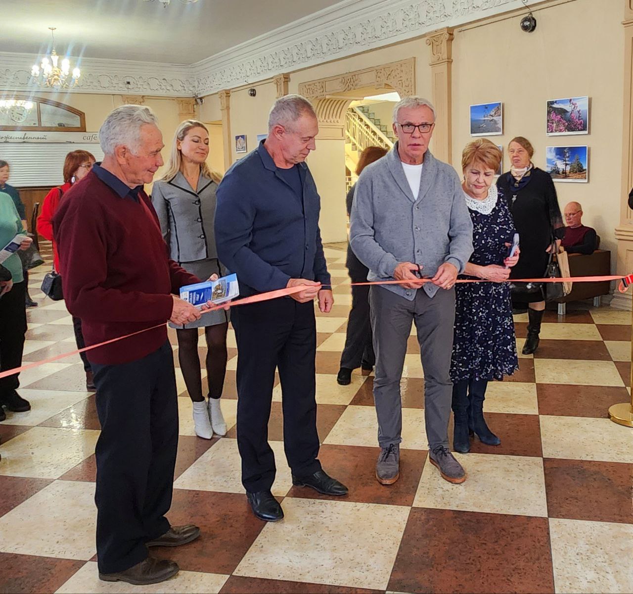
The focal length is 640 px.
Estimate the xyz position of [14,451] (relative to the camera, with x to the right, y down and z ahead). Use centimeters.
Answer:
(-166, 85, 350)

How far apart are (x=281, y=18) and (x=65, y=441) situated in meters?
9.53

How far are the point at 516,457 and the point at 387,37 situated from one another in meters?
7.97

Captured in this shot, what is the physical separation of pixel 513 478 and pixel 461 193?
132cm

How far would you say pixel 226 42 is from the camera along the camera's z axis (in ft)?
43.3

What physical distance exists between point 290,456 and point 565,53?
6.00 metres

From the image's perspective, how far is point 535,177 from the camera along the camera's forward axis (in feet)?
15.9

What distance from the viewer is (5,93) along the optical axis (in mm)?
14438

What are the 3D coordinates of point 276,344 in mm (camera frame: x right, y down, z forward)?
(-166, 197, 2643)

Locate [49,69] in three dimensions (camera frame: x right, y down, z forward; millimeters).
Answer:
(-5046, -4299, 12078)

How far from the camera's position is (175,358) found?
17.4 feet

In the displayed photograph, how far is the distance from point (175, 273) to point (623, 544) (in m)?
1.97

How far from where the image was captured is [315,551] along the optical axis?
239 centimetres

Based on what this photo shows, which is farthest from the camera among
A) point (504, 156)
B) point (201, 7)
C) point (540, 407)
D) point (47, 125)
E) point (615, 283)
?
point (47, 125)

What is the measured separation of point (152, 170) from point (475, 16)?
23.1ft

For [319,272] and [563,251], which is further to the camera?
[563,251]

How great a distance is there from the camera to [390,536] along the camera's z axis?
247 centimetres

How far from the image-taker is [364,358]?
15.4ft

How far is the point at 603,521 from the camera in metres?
2.53

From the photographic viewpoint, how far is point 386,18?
31.3ft

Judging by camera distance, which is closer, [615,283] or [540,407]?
[540,407]

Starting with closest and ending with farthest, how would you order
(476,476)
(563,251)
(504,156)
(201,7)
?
(476,476) → (563,251) → (504,156) → (201,7)
